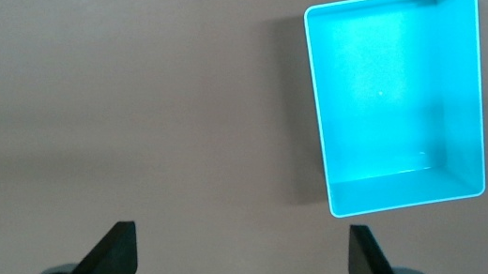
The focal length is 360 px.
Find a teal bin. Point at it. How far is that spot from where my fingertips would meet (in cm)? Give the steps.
Where the fingertips would meet: pixel (245, 232), depth ~ 16.4 cm
Teal bin: pixel (395, 56), depth ~ 61.2 cm
Forward = object depth - fingertip depth = 61.2 - 16.4 = 44.8 cm
Right of the fingertips ~ 22.3 cm
Down from the fingertips ~ -13.3 cm
Total distance = sqrt(forward**2 + right**2 + down**2) = sqrt(44.8**2 + 22.3**2 + (-13.3)**2) = 51.8 cm
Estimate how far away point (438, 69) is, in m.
0.61
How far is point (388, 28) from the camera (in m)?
0.60
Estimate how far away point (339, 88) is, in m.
0.62
